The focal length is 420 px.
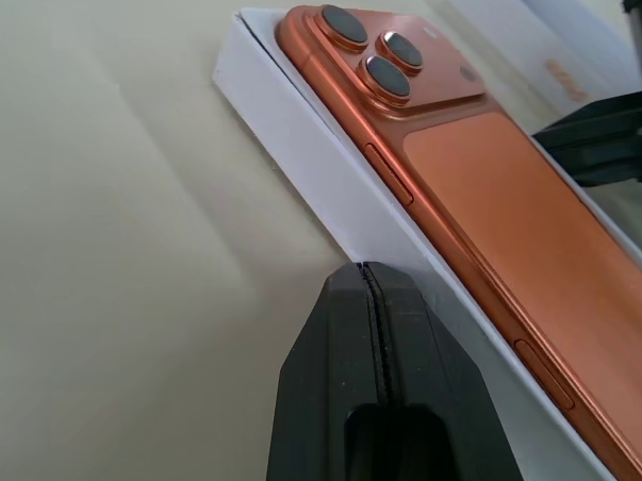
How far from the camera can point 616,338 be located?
0.320ft

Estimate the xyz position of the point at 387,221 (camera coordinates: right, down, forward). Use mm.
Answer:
(14, -4, 93)

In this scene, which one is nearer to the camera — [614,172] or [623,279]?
[623,279]

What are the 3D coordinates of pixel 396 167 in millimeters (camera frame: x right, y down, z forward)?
(17, -16, 93)

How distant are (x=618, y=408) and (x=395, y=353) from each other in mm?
55

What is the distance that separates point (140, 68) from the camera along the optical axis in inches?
4.64

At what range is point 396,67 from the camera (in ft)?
0.35

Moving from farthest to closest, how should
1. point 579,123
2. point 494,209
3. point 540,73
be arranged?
1. point 540,73
2. point 579,123
3. point 494,209

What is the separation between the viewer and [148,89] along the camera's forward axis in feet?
0.38

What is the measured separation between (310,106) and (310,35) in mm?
19

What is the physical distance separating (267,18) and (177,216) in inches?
2.21

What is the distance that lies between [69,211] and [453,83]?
4.26 inches

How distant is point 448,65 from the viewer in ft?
0.44

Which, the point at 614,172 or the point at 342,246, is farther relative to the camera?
the point at 614,172

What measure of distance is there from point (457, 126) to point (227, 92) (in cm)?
6.3

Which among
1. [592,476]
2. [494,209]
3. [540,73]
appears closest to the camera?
[592,476]

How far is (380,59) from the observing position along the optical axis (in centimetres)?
10.5

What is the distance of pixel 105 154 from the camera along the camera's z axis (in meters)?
0.10

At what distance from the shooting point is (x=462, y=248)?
0.09 metres

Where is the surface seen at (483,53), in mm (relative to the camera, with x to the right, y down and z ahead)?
(92, -106, 237)

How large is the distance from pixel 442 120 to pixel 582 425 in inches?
3.04

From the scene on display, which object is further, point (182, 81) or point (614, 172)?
point (614, 172)

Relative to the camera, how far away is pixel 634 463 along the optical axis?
0.08 m
